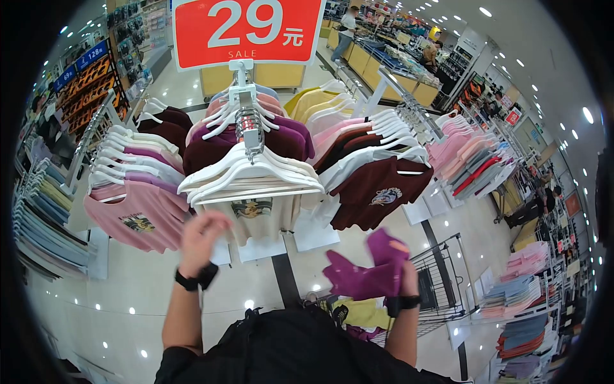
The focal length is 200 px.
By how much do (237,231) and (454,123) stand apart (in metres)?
1.851

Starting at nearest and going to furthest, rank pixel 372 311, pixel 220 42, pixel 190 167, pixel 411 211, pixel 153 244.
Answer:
pixel 220 42
pixel 190 167
pixel 153 244
pixel 372 311
pixel 411 211

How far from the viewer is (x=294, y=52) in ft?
0.966

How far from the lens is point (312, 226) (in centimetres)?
161.3

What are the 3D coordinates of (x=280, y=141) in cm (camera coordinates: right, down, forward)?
(-9.4, -17.3, 57.6)

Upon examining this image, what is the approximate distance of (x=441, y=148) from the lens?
1.453 metres

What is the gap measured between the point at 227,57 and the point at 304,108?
81.8 cm

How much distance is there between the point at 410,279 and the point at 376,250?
4.93 inches

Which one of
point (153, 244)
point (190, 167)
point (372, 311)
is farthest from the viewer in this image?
point (372, 311)

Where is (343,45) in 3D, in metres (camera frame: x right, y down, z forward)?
(0.646, -3.160, 3.133)

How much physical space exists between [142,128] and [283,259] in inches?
54.06

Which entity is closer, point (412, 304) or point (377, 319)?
point (412, 304)

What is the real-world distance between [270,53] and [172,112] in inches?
30.12

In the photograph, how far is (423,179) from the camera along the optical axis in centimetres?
72.8

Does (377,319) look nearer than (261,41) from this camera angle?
No

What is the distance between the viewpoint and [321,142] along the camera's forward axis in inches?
29.25

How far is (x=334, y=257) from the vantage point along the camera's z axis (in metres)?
0.746

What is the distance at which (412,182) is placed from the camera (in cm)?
73.0

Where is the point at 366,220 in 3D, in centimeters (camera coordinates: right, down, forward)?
(30.5, 12.5, 106.4)

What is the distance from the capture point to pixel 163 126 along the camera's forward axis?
659 millimetres

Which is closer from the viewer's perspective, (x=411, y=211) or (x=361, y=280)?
(x=361, y=280)

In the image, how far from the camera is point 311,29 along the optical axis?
25.7cm

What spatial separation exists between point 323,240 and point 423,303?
93.2 centimetres
